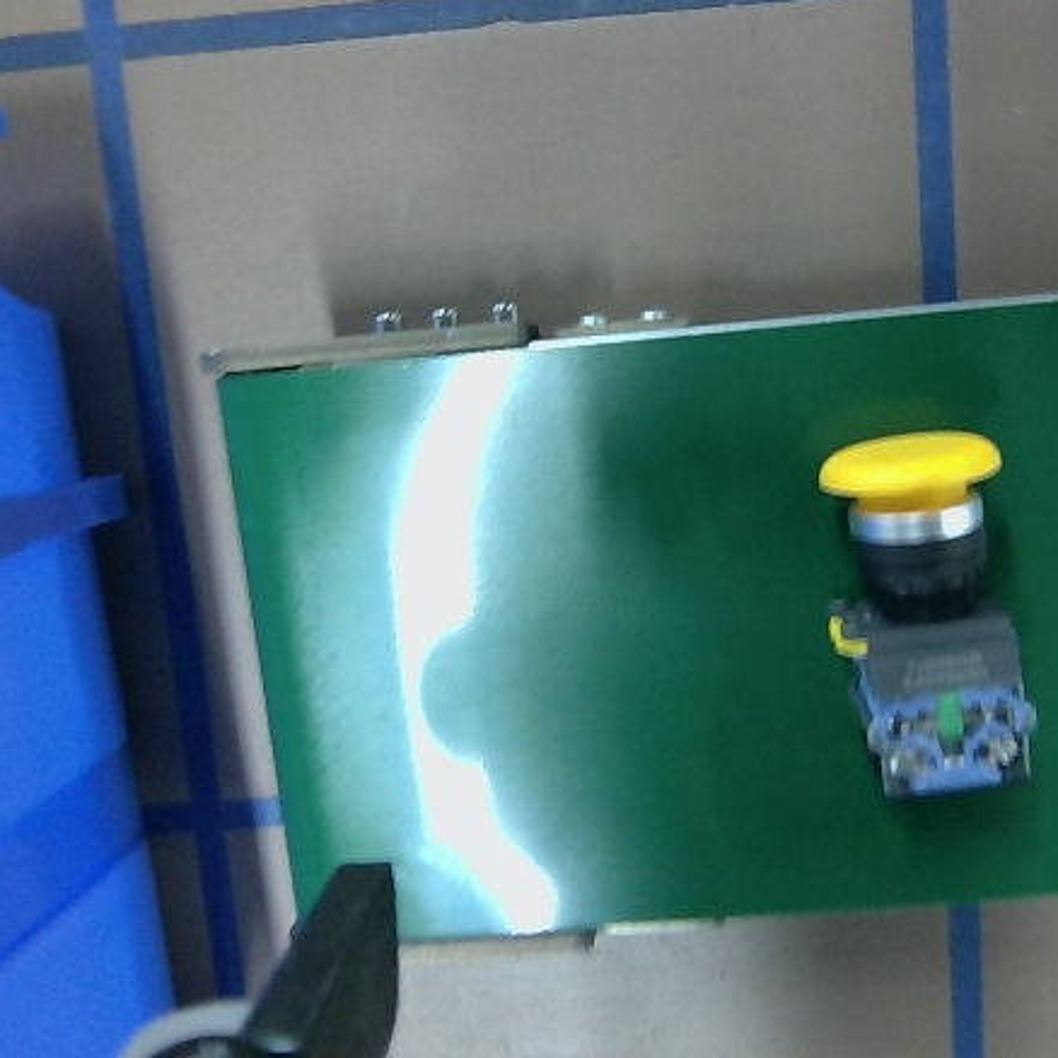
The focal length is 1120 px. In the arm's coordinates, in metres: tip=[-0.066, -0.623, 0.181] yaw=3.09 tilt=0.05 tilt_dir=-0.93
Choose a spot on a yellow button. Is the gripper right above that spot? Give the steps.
Yellow button: at (904, 472)
Where the gripper would land: (730, 679)
Error right in the picture ~ 0.040 m
Error up in the picture ~ 0.052 m
Picture right, in the arm's axes = (cos(yaw), sin(yaw)) = (cos(3.09), sin(3.09)) = (-0.999, 0.052)
Picture up, in the arm's axes = (-sin(yaw), cos(yaw)) = (-0.052, -0.999)
Move = error right * picture right + error up * picture up = 0.040 * (-0.999, 0.052) + 0.052 * (-0.052, -0.999) = (-0.043, -0.050) m
New position = tip + move = (-0.066, -0.623) + (-0.043, -0.050) = (-0.109, -0.673) m
Length of the move = sqrt((-0.043)**2 + (-0.050)**2) = 0.066 m
Lined up (within 0.02 m)? 0.066 >= 0.02, so no
